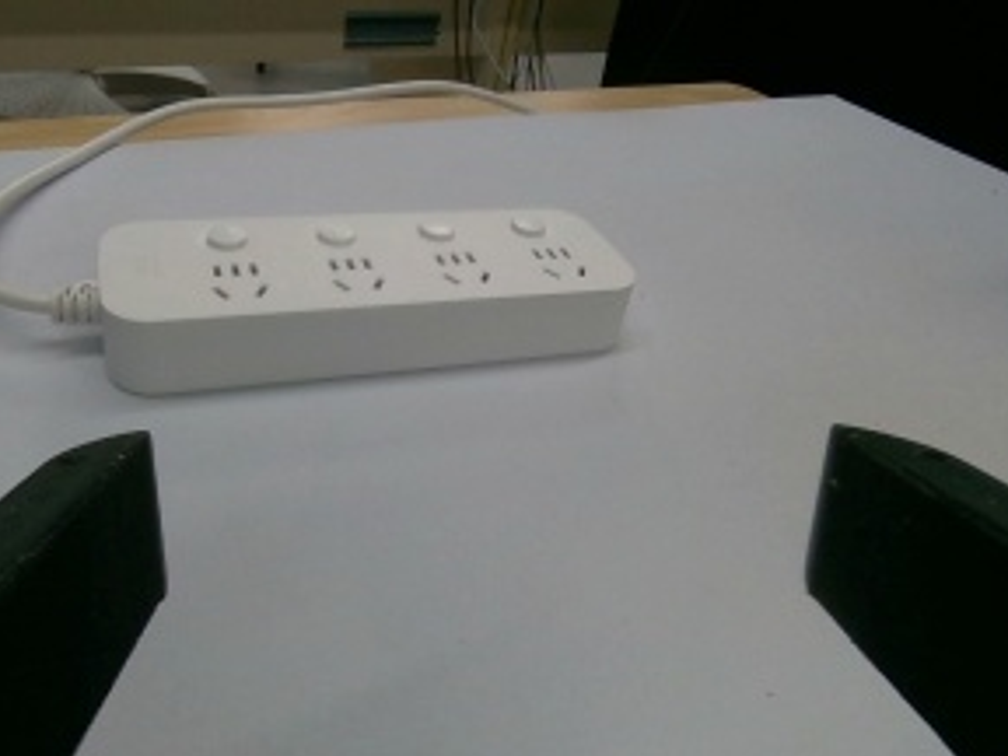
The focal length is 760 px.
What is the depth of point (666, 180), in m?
0.460
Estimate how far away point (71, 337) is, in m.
0.279
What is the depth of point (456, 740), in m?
0.182
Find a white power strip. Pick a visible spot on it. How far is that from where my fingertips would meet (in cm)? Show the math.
Where the fingertips would meet: at (467, 470), depth ≈ 11.4 cm
White power strip: at (250, 302), depth ≈ 25.4 cm
Ahead = object depth − fingertip depth = 25.4 − 11.4 = 14.0 cm
Right of the fingertips ≈ -6.1 cm
Down from the fingertips ≈ -4.7 cm
Distance = √(ahead² + right² + down²) = √(14.0² + (-6.1)² + (-4.7)²) = 16.0 cm
